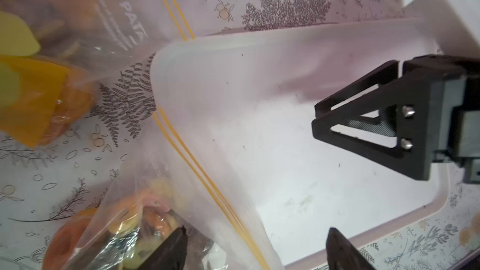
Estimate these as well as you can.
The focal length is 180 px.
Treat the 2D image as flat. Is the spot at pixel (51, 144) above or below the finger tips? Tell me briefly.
The spot at pixel (51, 144) appears above the finger tips in the 2D image.
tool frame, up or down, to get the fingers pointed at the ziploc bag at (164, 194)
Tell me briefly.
Move the gripper down.
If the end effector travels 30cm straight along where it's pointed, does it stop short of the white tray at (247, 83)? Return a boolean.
false
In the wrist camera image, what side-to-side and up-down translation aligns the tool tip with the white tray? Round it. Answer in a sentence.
For a straight-on approach to the white tray, shift the end effector 1cm to the left and 4cm up.
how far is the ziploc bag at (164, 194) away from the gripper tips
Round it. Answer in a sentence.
The separation between the fingertips and the ziploc bag at (164, 194) measures 13cm.
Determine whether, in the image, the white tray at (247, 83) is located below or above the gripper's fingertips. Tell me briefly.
The white tray at (247, 83) appears above the gripper's fingertips in the image.
